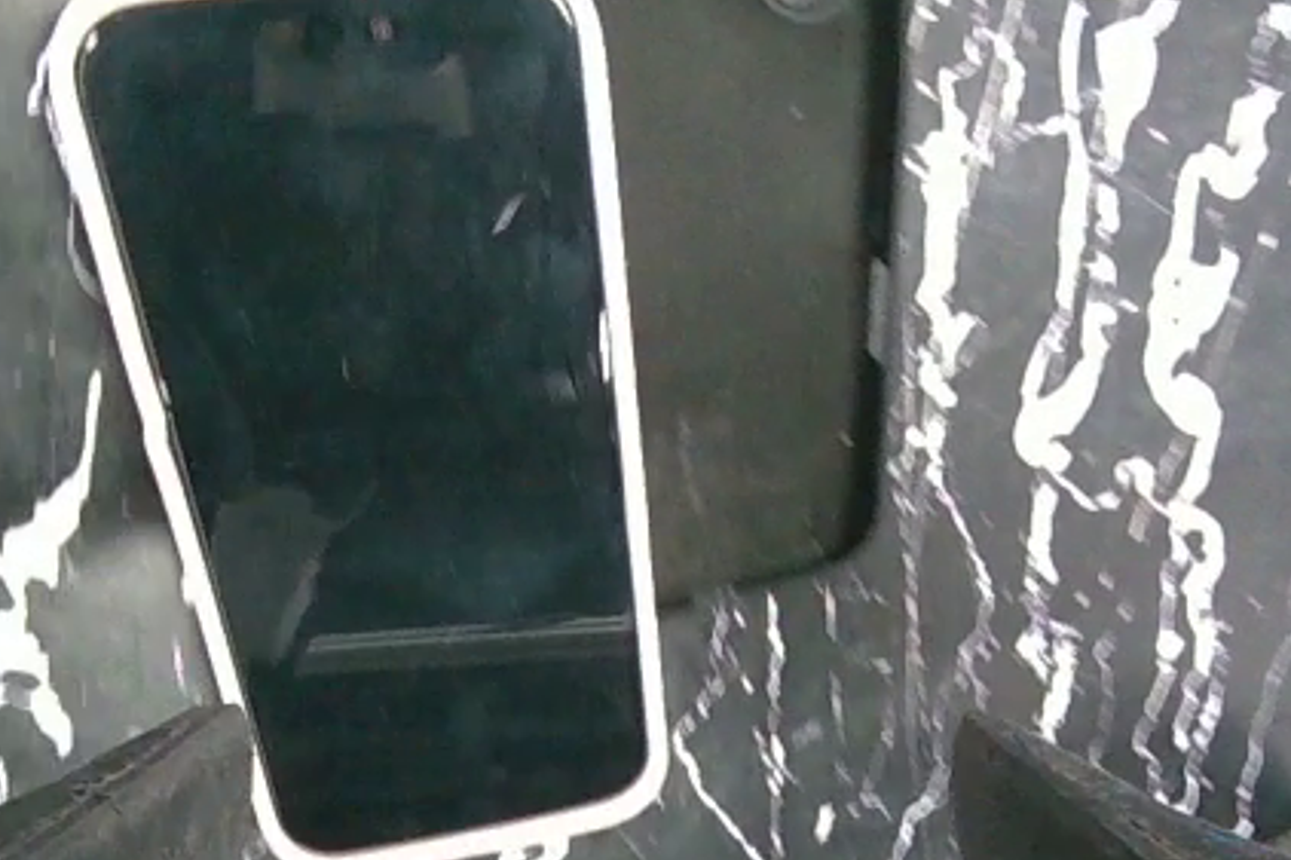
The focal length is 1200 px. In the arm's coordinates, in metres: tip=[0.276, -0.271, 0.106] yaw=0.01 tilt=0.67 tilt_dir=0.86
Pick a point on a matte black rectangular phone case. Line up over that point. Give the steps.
Matte black rectangular phone case: at (744, 249)
Where the gripper would land: (426, 576)
Gap right in the picture ≈ 0.067 m
Gap up in the picture ≈ 0.050 m
Picture right, in the arm's axes = (cos(yaw), sin(yaw)) = (cos(0.01), sin(0.01)) = (1.000, 0.010)
Picture up, in the arm's axes = (-sin(yaw), cos(yaw)) = (-0.010, 1.000)
Move = gap right × picture right + gap up × picture up = 0.067 × (1.000, 0.010) + 0.050 × (-0.010, 1.000) = (0.067, 0.051) m
New position = tip + move = (0.276, -0.271) + (0.067, 0.051) = (0.343, -0.220) m
Distance to move = √(0.067² + 0.051²) = 0.084 m
Lined up already (within 0.02 m)? 0.084 ≥ 0.02, so no
